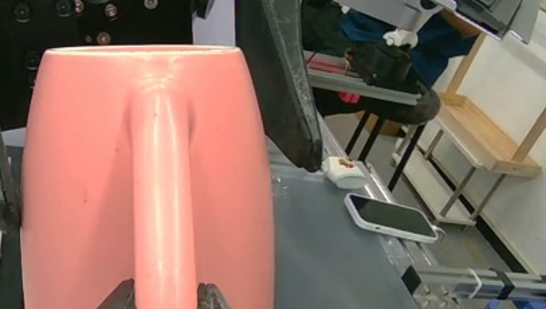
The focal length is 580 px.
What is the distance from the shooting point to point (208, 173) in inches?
5.95

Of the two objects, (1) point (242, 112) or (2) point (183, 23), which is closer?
(1) point (242, 112)

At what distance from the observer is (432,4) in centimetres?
79.2

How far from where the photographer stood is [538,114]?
2791 mm

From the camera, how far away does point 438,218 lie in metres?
2.915

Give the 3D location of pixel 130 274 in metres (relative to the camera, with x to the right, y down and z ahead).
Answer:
(-0.036, 0.030, 0.142)

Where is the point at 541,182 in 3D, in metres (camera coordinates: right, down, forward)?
(1.173, 0.133, 2.753)

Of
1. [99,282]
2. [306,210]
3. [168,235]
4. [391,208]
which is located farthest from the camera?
[391,208]

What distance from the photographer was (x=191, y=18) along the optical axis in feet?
0.806

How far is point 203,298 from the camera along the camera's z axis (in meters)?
0.123

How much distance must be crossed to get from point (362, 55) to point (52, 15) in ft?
4.604

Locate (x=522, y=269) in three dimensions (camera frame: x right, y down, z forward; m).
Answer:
(1.112, 0.525, 2.743)

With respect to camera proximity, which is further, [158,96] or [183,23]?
[183,23]

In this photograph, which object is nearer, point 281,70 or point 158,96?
point 158,96

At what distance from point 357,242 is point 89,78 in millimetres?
772

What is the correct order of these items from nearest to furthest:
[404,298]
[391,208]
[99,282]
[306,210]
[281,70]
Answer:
[99,282] < [281,70] < [404,298] < [306,210] < [391,208]

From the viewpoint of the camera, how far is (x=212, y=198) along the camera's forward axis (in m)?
0.151

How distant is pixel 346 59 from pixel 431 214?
1.613 meters

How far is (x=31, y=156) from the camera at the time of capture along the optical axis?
156mm

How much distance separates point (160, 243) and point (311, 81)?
53.14 inches

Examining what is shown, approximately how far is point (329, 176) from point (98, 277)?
861 millimetres

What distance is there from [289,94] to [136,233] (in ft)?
0.289

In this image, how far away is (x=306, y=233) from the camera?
85.3cm
